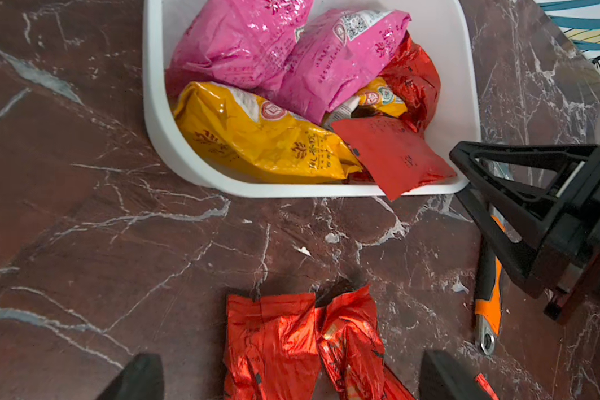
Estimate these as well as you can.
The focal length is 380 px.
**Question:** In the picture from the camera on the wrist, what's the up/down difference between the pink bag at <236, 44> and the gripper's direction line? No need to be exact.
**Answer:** 5 cm up

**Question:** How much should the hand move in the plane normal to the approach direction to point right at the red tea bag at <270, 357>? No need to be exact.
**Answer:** 1 cm to the left; 10 cm down

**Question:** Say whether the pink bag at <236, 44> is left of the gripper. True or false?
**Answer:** true

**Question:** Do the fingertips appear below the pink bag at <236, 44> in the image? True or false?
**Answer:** true

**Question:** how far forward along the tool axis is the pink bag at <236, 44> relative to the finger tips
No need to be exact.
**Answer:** ~14 cm

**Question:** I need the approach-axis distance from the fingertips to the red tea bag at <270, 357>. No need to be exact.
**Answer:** ~8 cm

